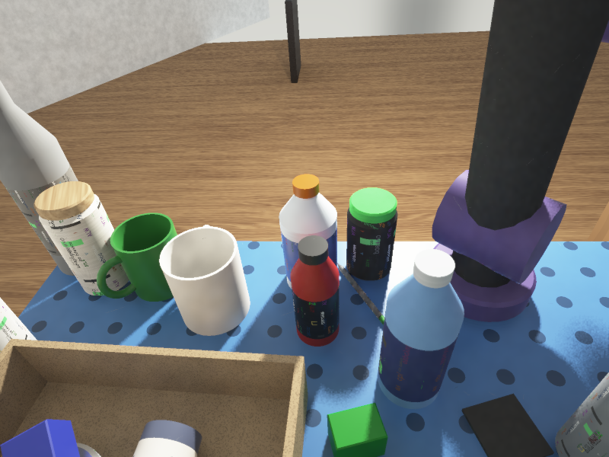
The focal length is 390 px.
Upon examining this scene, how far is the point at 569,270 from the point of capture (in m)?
0.522

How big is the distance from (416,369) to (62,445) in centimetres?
30.3

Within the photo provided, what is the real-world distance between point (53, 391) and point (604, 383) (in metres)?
0.523

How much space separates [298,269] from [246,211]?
1618mm

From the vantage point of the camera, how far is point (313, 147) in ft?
8.018

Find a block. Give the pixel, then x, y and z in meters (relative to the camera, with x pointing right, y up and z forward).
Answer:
[357,432], at (0.046, -0.178, 0.342)

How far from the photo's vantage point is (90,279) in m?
0.507

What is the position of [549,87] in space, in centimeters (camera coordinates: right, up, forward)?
(17.7, 10.2, 28.3)

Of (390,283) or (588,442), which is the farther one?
(390,283)

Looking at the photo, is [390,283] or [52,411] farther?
[390,283]

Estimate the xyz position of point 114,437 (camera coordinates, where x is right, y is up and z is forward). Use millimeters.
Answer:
(-188, -207, 388)

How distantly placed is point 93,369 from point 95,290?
142 millimetres

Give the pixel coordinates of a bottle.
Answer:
(315,292)

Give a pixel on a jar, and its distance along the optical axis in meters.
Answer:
[80,233], 0.462 meters

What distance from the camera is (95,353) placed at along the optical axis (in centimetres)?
38.4

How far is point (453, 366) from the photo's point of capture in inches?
16.85

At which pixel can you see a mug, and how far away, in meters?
(213, 292), 0.430 meters

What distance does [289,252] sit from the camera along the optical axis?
0.474 metres

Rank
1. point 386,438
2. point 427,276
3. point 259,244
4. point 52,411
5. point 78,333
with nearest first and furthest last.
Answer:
point 427,276 → point 386,438 → point 52,411 → point 78,333 → point 259,244

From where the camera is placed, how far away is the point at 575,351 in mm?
433

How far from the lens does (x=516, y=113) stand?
30.6cm
